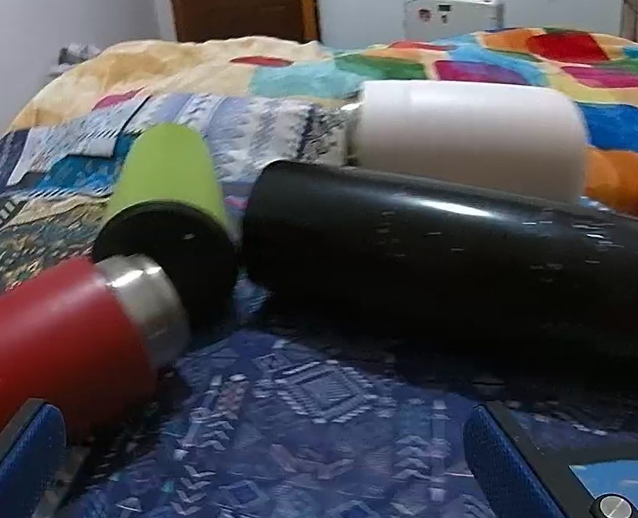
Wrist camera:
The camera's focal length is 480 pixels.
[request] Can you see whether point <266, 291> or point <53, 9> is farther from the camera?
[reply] point <53, 9>
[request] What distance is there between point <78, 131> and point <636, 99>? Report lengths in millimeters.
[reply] 882 millimetres
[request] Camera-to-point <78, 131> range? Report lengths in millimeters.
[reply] 594 millimetres
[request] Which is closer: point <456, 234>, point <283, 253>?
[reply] point <456, 234>
